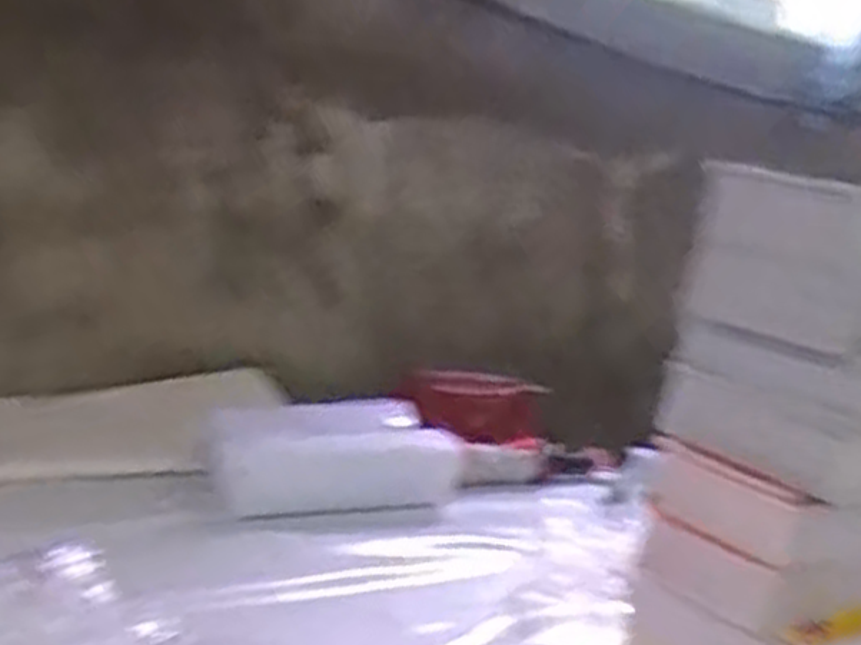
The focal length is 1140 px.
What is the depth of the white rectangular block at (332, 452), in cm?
140.5
